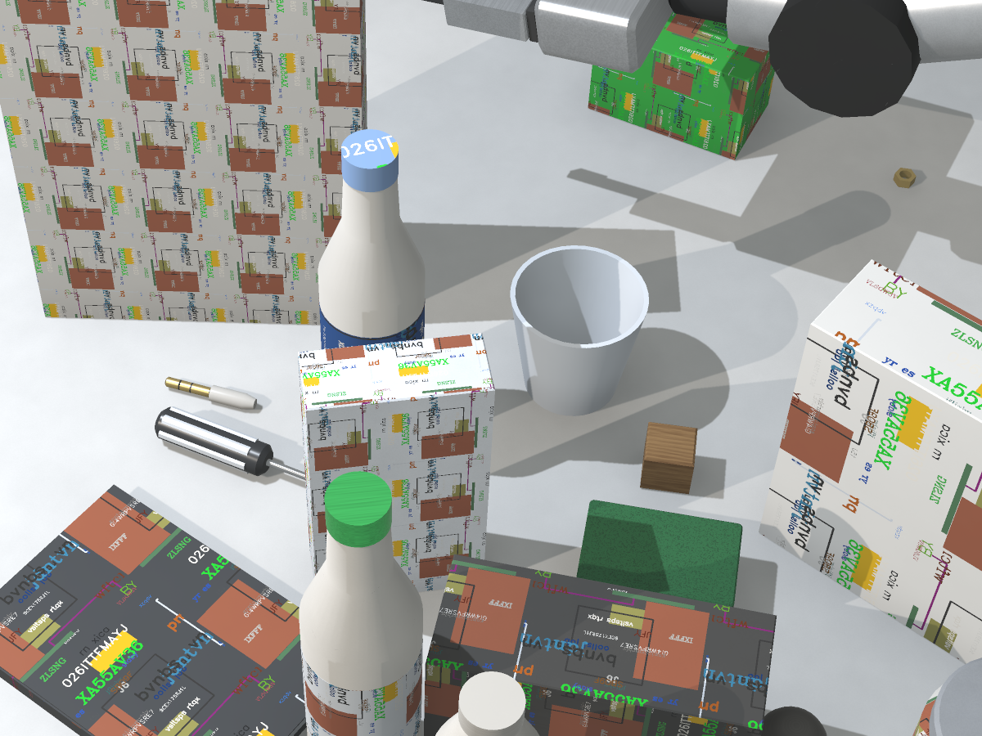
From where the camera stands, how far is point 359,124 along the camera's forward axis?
42.93 inches

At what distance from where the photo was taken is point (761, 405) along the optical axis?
47.02 inches

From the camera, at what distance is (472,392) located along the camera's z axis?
963 millimetres

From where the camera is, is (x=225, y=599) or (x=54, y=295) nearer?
(x=225, y=599)

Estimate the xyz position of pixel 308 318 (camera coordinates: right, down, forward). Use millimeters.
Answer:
(-117, -32, 1218)

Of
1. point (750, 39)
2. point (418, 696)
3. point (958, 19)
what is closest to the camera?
point (418, 696)

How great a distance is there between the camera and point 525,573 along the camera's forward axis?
39.18 inches

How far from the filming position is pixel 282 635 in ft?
3.47

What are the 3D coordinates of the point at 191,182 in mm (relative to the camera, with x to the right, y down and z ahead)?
(-177, -109, 1126)

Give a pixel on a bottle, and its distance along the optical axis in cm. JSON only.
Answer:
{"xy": [361, 621], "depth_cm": 88.9}

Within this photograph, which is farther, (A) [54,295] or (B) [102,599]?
(A) [54,295]

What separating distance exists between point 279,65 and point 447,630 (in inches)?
12.89

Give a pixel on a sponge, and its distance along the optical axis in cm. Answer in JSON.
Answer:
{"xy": [661, 552], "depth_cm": 107.8}

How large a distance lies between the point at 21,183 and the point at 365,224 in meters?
0.24

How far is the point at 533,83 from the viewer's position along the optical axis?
1381 mm

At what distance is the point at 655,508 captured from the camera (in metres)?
1.14

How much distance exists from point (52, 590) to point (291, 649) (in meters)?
0.14

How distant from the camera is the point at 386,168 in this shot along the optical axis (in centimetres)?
99.1

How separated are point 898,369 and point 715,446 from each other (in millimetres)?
219
